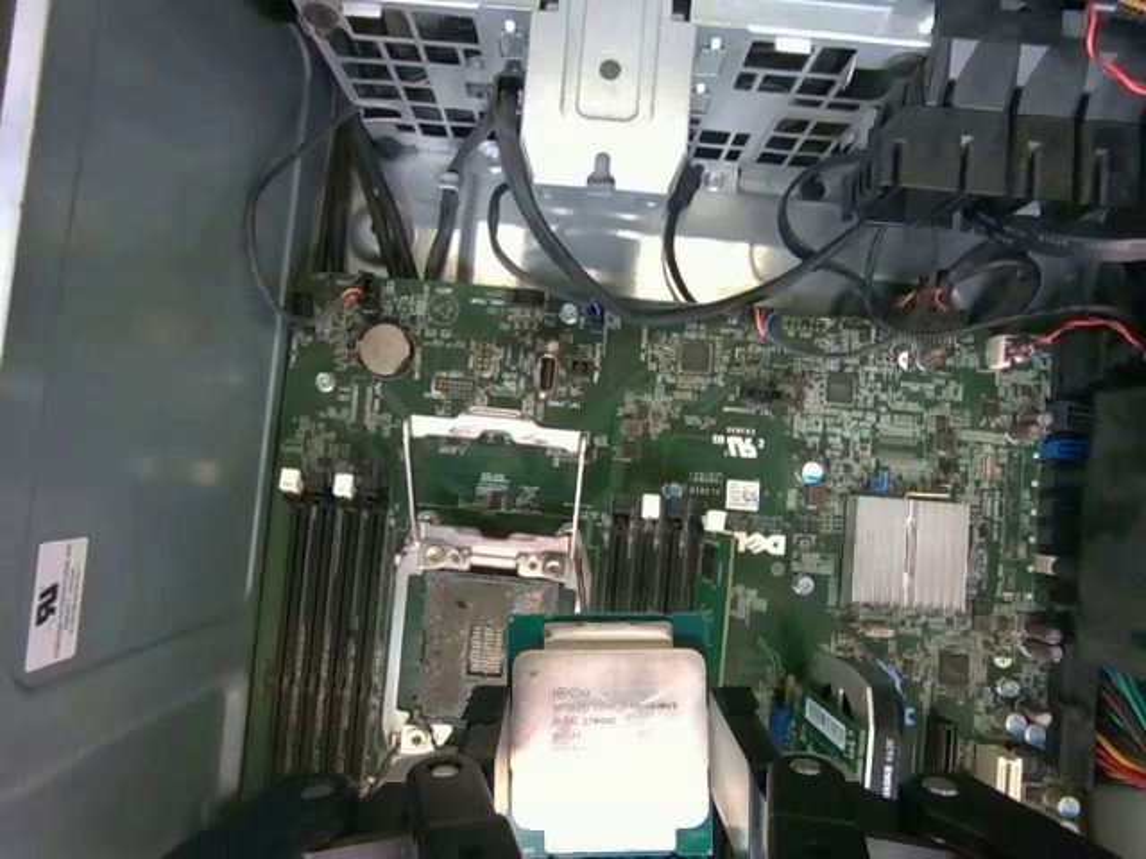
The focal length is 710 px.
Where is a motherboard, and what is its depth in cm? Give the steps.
Pixel: (765, 484)
Edge pixels: (269, 530), (1039, 560)
Apparent size = √((1039 − 269)² + (560 − 530)²) = 771 px
True size ≈ 30.2 cm
Distance from the camera = focal length × true size / apparent size = 710 × 30.2 / 771 = 27.8 cm
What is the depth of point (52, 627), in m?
0.169
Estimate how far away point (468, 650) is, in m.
0.273
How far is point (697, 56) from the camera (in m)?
0.223
